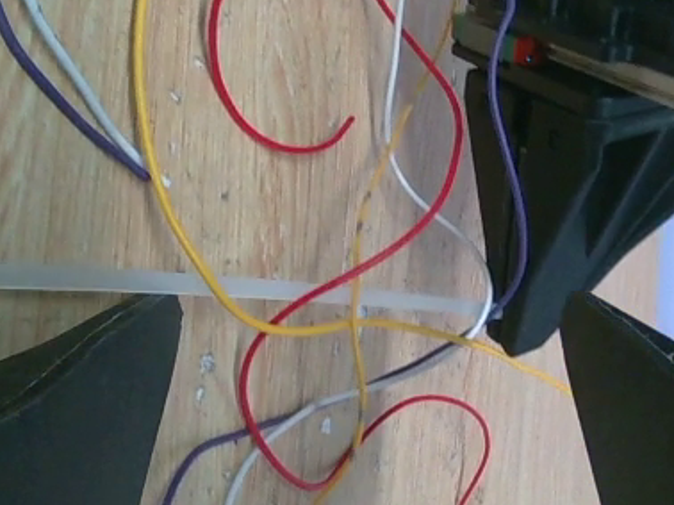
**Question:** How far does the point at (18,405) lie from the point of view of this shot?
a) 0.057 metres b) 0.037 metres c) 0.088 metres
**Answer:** c

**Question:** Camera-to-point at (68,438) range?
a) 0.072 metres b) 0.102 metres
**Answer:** b

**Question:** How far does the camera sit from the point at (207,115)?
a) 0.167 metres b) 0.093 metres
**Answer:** a

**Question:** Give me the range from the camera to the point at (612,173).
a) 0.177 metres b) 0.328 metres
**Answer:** a

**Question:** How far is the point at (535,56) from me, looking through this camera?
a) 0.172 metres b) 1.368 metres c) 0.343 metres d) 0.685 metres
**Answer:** a

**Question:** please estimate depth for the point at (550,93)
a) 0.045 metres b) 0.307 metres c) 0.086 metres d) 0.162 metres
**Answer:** d

